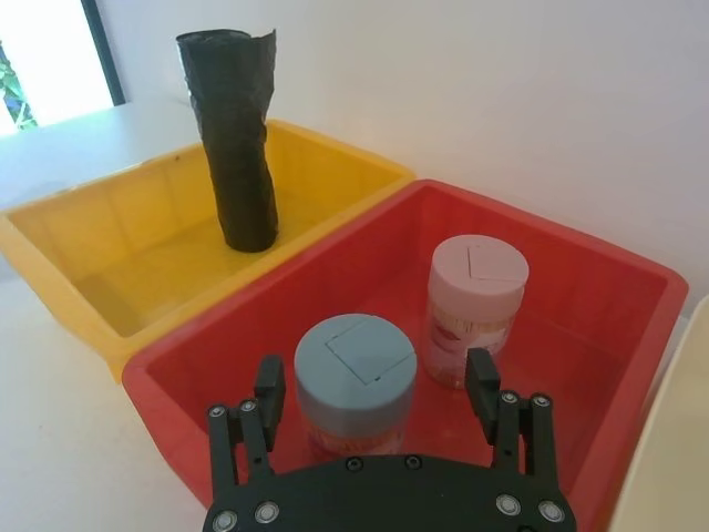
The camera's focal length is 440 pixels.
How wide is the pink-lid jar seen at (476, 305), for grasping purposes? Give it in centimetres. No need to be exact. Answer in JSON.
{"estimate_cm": 4}
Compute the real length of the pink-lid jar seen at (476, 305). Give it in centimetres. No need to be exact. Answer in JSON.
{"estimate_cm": 9}
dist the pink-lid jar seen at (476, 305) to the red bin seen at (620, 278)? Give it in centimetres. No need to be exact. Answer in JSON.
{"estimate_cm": 10}
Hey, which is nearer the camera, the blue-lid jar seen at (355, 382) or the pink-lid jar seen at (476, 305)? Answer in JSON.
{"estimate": "blue-lid jar"}
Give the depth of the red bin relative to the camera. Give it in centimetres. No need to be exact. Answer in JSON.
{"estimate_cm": 25}
